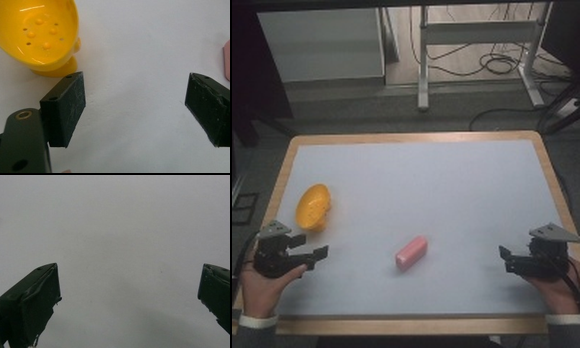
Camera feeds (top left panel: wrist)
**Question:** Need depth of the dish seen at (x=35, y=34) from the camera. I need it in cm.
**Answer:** 16.9

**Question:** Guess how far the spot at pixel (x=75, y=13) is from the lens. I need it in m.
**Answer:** 0.153

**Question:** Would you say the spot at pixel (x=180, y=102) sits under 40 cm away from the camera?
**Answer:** Yes.

